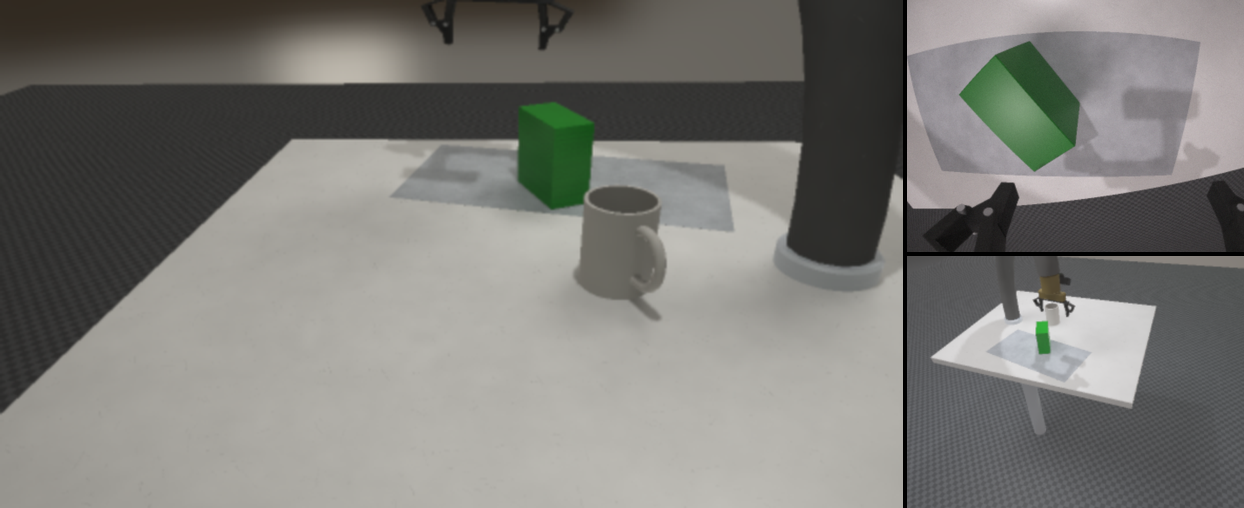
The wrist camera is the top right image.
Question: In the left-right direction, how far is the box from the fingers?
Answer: Roughly 65 mm left for the box.

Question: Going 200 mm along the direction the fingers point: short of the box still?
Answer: No.

